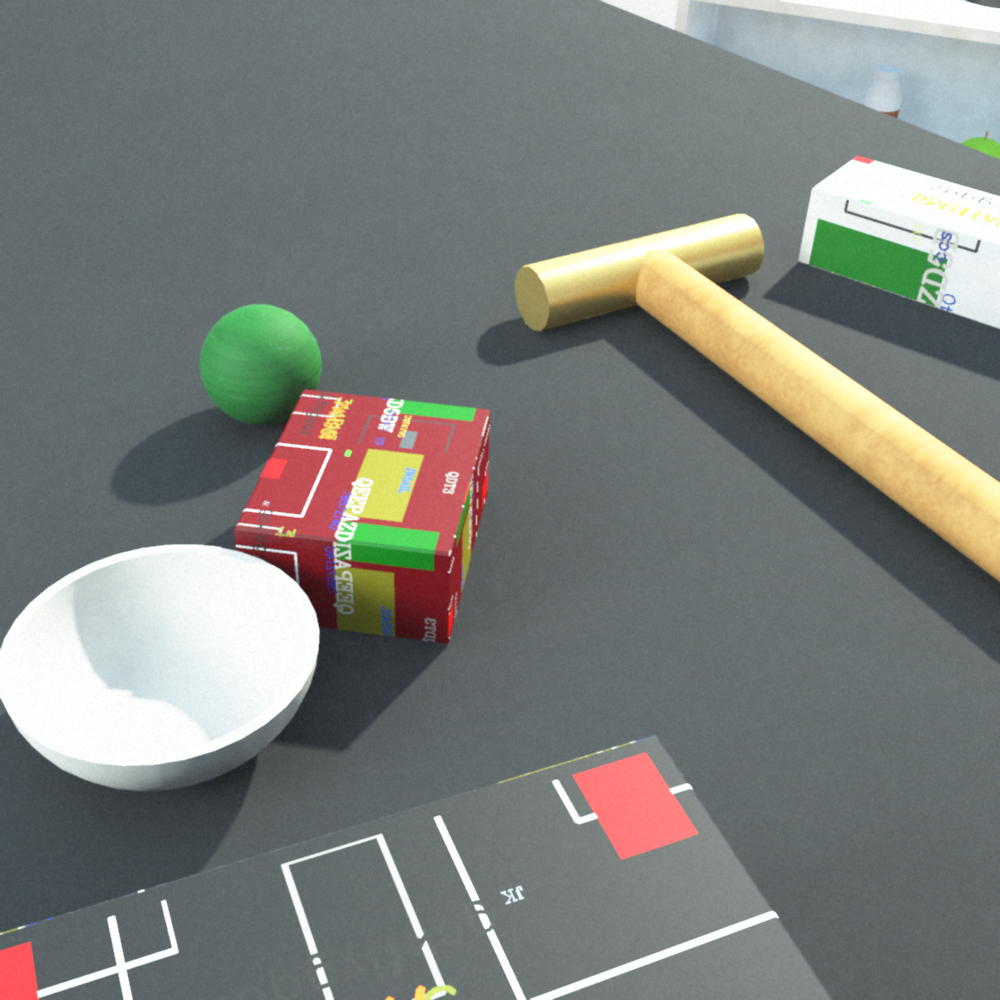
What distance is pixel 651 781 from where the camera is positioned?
0.265 metres

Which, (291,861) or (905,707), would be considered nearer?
(291,861)

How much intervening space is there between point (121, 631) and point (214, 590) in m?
0.028

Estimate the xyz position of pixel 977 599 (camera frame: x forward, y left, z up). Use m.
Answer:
(0.406, -0.150, -0.031)

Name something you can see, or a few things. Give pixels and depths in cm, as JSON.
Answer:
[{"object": "box", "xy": [373, 510], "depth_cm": 37.4}, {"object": "hammer", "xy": [770, 366], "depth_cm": 47.4}]

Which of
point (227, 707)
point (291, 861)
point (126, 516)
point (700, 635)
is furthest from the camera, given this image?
point (126, 516)

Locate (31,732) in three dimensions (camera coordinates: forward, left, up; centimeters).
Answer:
(31.1, 11.3, -5.6)

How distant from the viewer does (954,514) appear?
0.412 meters

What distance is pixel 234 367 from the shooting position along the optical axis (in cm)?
44.0

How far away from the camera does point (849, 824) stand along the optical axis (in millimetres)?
334

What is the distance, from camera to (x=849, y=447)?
44.5cm

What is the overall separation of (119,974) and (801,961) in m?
0.121

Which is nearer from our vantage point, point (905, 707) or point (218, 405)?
point (905, 707)

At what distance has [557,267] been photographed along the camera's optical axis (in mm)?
517

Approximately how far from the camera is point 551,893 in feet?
0.795

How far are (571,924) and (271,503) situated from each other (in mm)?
177

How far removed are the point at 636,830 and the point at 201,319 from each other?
13.40 inches

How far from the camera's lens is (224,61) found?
2.519 feet
